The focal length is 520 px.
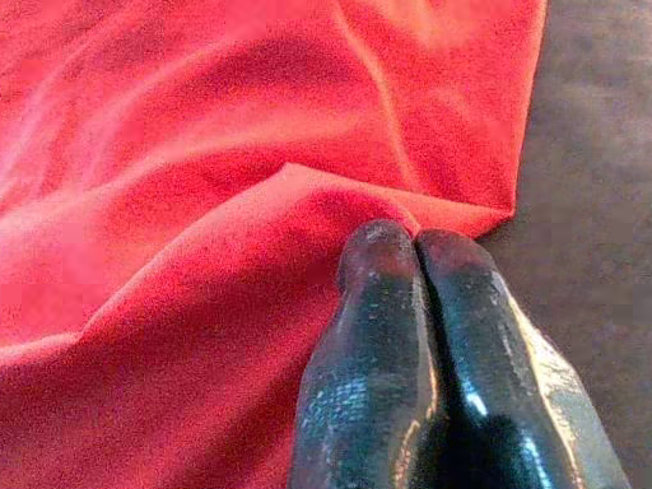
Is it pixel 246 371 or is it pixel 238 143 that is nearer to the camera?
pixel 246 371

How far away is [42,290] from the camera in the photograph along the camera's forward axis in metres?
0.123

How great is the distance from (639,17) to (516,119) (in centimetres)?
12.2

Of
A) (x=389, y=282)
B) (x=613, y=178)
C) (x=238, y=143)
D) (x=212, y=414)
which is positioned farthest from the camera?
(x=613, y=178)

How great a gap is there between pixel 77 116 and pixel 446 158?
12.4cm

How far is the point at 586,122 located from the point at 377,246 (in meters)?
0.132

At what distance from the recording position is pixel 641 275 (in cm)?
14.6

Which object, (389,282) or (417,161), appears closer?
(389,282)

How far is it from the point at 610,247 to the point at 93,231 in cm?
14.4

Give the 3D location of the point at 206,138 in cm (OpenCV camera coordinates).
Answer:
(-3.2, -2.9, 13.9)

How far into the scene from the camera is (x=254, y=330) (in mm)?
105

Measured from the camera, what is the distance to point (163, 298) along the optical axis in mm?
100

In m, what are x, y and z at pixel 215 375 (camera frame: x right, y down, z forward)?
(-0.022, 0.026, 0.103)

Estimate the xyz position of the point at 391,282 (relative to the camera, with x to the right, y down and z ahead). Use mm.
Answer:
(9, 5, 69)

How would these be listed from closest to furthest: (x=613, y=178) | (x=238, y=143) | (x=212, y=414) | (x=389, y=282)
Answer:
(x=389, y=282), (x=212, y=414), (x=238, y=143), (x=613, y=178)

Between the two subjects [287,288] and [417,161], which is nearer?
[287,288]

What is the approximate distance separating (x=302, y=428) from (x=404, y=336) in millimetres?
15

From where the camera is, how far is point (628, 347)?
0.136m

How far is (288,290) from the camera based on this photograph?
4.12 inches

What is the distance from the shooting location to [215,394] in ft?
0.335

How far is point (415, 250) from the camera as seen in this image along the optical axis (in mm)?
84

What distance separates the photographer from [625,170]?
16.4 centimetres

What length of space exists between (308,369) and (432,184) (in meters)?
0.085
